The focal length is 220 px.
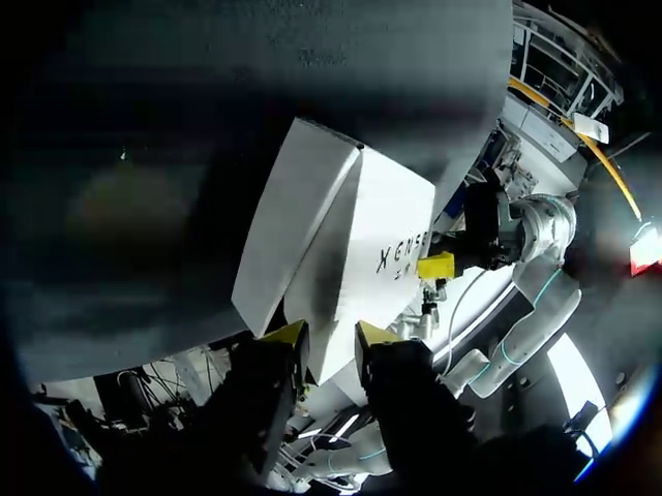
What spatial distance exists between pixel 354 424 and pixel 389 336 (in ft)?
24.409

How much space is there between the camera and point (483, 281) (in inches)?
152.99

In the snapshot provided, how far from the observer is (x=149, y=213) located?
7.1 centimetres

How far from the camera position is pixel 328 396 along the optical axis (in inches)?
218.86

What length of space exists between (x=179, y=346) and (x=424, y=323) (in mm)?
1497

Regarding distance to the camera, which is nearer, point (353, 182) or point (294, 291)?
point (353, 182)

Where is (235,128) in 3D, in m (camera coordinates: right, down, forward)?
(-0.042, -0.050, 0.079)

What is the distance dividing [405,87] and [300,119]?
0.101 metres

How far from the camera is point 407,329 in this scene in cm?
138.2

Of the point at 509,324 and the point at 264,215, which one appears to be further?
the point at 509,324

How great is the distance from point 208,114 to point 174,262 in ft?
0.264

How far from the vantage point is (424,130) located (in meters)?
0.199

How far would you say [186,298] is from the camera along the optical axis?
12.1cm

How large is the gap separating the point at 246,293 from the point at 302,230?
0.066 metres

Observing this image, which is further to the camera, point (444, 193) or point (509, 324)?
point (509, 324)

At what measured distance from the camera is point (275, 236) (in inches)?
4.33

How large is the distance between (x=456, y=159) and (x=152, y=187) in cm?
47.8

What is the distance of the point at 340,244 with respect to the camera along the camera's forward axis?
101mm

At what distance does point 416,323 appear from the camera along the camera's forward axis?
1.397 metres

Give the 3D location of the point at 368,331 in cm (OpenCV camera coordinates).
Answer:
(1.8, 4.5, 10.3)

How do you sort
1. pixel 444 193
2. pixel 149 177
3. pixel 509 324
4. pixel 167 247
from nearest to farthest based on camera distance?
pixel 149 177, pixel 167 247, pixel 444 193, pixel 509 324

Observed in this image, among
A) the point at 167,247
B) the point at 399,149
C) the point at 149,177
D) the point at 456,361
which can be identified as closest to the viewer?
the point at 149,177

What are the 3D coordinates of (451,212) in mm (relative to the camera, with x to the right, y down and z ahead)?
(2375, -613, 3891)
